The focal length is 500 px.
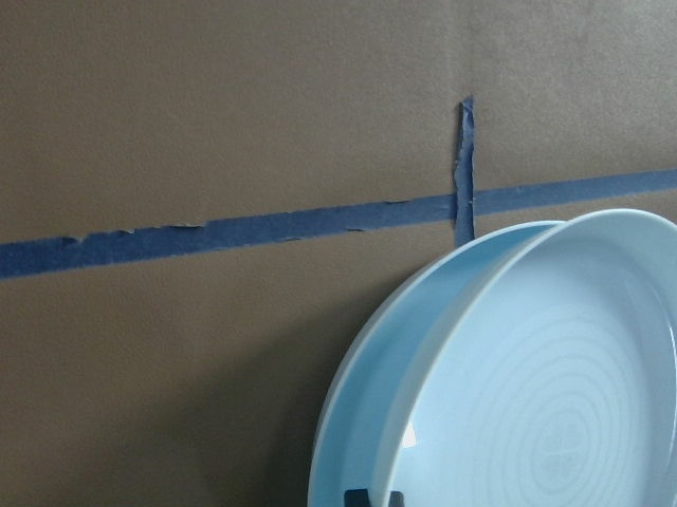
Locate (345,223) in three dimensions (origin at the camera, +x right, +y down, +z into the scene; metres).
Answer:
(0.002, -0.014, 0.178)

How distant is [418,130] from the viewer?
18.1cm

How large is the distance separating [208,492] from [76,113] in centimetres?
13.0

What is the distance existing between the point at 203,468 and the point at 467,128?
0.156m

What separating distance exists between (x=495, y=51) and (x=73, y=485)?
0.689ft

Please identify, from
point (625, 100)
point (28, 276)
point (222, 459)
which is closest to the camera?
point (28, 276)

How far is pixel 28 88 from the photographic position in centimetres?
13.3

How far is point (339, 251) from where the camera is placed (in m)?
0.176

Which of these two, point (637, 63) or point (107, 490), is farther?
point (637, 63)

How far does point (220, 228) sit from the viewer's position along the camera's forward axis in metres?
0.161

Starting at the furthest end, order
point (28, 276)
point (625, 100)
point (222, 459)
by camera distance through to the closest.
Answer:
point (625, 100) → point (222, 459) → point (28, 276)

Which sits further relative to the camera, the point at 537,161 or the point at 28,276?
the point at 537,161

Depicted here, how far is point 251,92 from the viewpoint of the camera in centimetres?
15.6

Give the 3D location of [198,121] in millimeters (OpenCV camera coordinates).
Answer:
(-42, -43, 151)

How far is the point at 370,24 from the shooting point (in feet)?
0.551

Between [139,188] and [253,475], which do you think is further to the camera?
[253,475]

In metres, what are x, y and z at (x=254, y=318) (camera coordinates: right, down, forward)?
(-0.028, 0.019, 0.167)

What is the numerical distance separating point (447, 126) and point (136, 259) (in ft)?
0.390

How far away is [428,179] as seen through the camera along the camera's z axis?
186mm

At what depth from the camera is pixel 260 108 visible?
158 mm

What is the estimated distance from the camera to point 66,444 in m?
0.154

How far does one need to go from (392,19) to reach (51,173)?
0.119 meters

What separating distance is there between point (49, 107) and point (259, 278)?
0.254 feet
